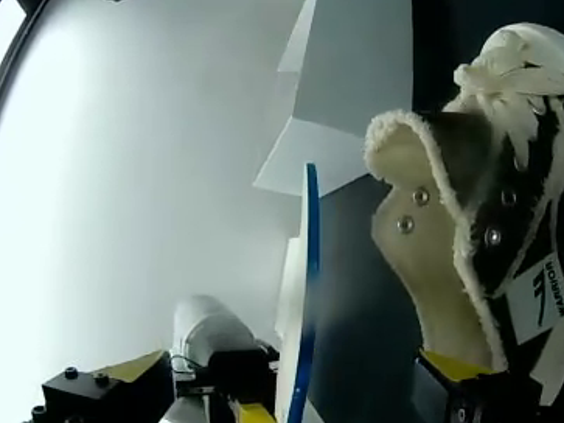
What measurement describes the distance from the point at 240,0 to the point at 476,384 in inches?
80.27

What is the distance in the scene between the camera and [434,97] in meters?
0.315

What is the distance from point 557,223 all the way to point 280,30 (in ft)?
6.061

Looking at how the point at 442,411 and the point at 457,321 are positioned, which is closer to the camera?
the point at 442,411

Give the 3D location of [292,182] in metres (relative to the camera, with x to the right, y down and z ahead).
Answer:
(0.019, -0.052, 0.590)

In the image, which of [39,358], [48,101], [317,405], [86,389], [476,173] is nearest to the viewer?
[86,389]

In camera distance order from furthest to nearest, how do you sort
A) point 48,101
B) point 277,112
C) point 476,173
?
1. point 48,101
2. point 277,112
3. point 476,173

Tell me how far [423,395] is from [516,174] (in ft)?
0.309

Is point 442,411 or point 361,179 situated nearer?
point 442,411

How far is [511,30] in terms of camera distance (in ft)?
0.433

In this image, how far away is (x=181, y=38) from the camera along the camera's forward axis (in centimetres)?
156.2

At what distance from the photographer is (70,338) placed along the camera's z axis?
1.314 metres

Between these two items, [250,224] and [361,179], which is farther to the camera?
[250,224]

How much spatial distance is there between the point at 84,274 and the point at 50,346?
46.0cm

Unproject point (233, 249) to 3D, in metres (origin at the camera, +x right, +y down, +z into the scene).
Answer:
(-0.226, 0.176, 1.518)

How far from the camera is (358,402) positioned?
0.335m

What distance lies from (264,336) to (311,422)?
1.992ft

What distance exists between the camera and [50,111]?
141.2cm

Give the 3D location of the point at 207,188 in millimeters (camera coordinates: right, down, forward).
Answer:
(-350, -109, 1517)

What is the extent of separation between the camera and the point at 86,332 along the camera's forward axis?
1337mm

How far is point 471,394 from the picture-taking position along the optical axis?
65 millimetres

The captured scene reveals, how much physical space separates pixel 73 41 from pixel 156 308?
1630 mm

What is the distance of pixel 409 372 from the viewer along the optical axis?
0.848 feet
